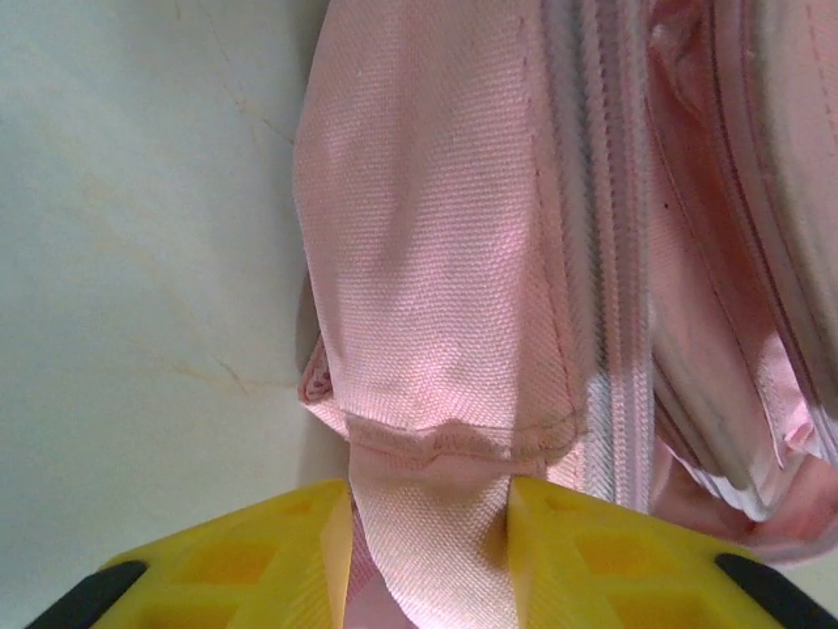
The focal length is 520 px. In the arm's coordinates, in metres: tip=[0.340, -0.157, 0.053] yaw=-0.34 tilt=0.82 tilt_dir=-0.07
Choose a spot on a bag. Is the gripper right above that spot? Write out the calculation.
Bag: pixel (445, 262)
Spot straight below the gripper: (428, 505)
Offset right in the image ≈ -0.001 m
Offset up in the image ≈ 0.045 m
Image right, in the arm's axes = (cos(yaw), sin(yaw)) = (cos(-0.34), sin(-0.34)) = (0.943, -0.333)
Image up, in the arm's axes = (-sin(yaw), cos(yaw)) = (0.333, 0.943)
Move = offset right × image right + offset up × image up = -0.001 × (0.943, -0.333) + 0.045 × (0.333, 0.943) = (0.014, 0.043) m
Goal = tip + move = (0.340, -0.157) + (0.014, 0.043) = (0.354, -0.114) m
Length of the move = √(0.014² + 0.043²) = 0.045 m
Lined up (within 0.02 m)? 0.045 ≥ 0.02, so no
